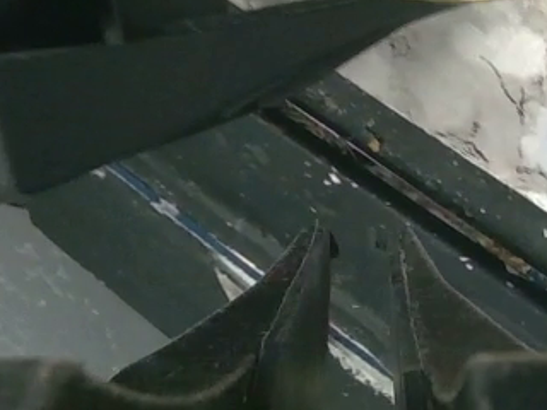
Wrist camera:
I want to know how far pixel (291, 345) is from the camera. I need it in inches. 3.4 in
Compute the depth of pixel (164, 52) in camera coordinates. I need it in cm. 12.5 cm
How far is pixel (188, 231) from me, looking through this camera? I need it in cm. 27.3 cm
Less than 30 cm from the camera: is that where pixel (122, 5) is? yes
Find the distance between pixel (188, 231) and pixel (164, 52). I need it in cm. 15.4 cm
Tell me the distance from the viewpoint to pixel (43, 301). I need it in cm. 35.7 cm
